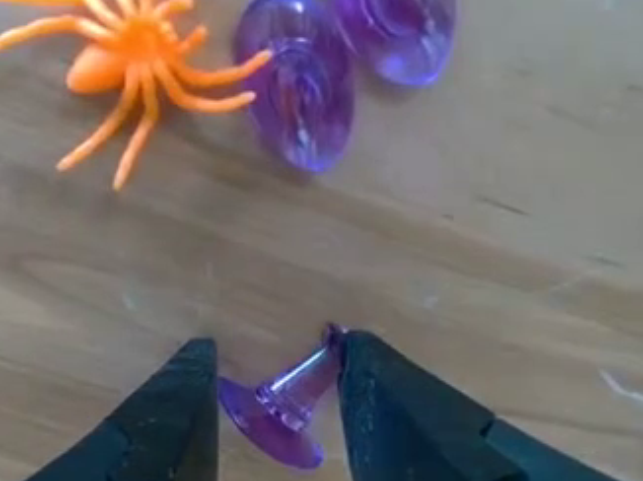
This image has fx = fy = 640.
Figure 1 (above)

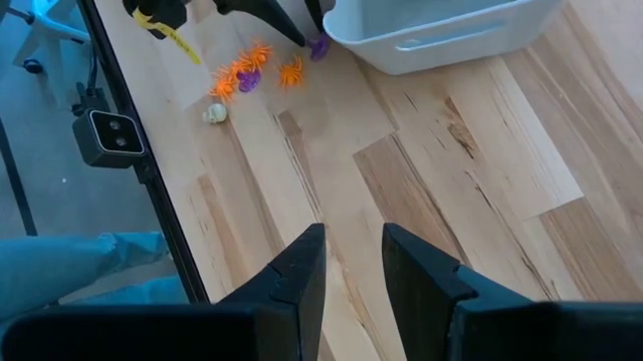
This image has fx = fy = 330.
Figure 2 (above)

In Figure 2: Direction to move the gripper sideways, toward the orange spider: left.
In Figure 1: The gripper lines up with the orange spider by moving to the left.
